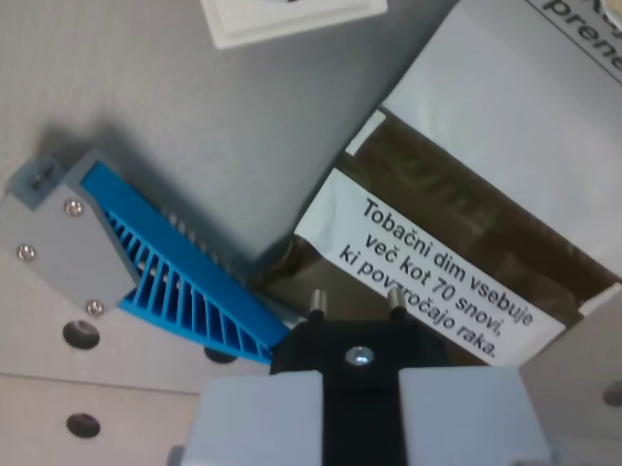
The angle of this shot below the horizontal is 63°.
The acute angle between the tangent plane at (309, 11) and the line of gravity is 82°.
